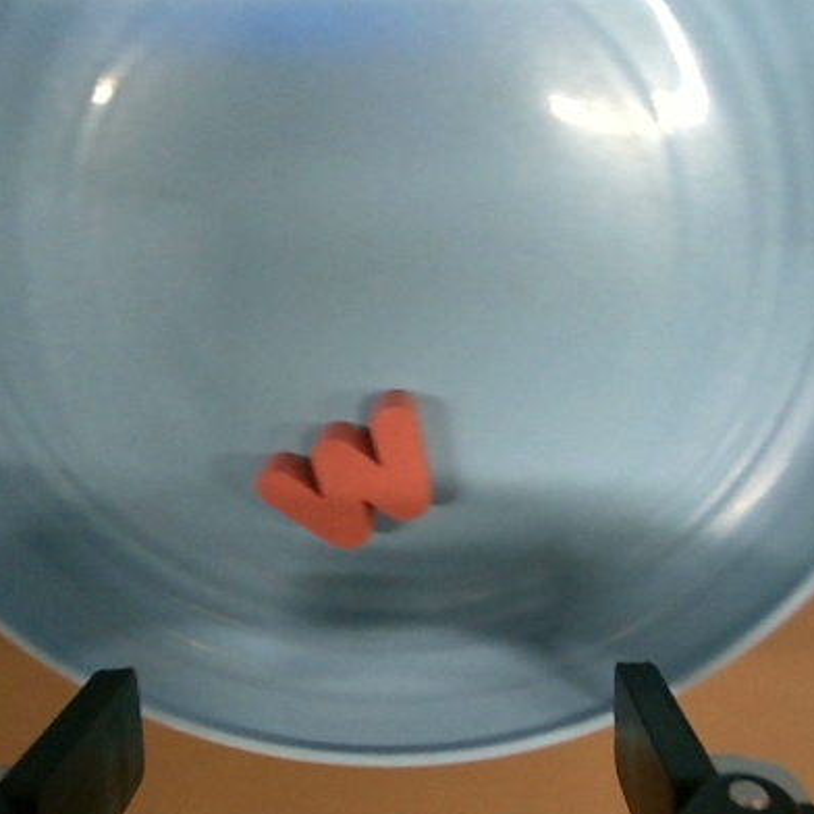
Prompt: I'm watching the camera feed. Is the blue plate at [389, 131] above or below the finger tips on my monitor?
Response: above

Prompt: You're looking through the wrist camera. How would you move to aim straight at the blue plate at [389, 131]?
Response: right 0.1 inches / up 4.2 inches

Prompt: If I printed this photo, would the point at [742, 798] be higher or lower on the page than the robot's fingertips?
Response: lower

